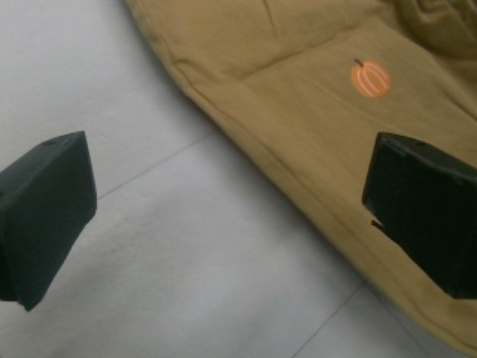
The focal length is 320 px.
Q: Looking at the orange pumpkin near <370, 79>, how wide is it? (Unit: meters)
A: That'd be about 0.024 meters.
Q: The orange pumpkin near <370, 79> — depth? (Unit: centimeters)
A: Estimated at 18.4 centimeters.
